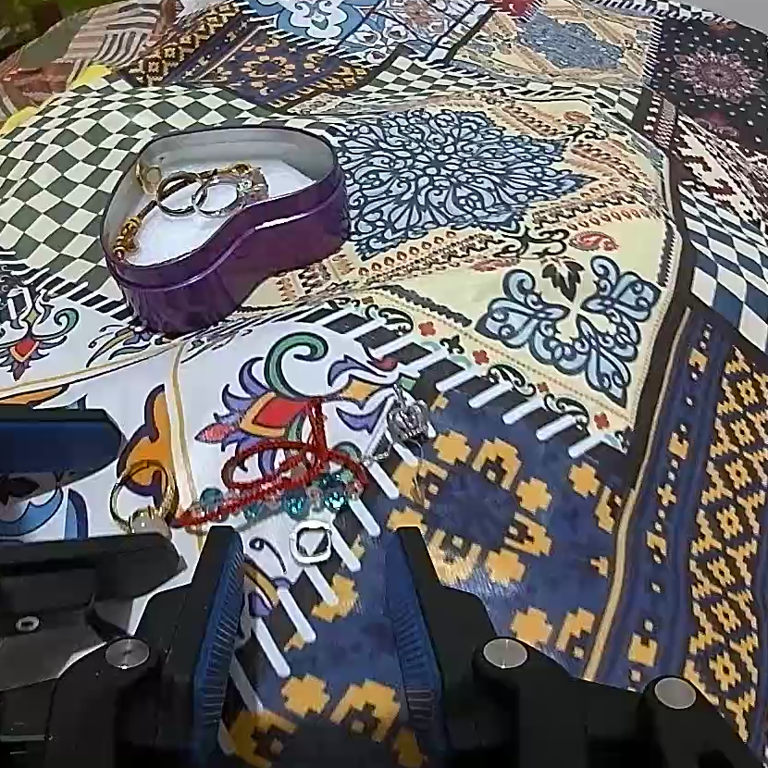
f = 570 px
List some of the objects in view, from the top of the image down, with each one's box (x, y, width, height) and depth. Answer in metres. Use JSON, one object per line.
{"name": "silver ring", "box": [195, 167, 72, 50], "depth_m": 0.222}
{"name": "silver ring", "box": [386, 394, 49, 55], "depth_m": 0.147}
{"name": "red beaded bracelet", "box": [172, 397, 195, 131], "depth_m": 0.142}

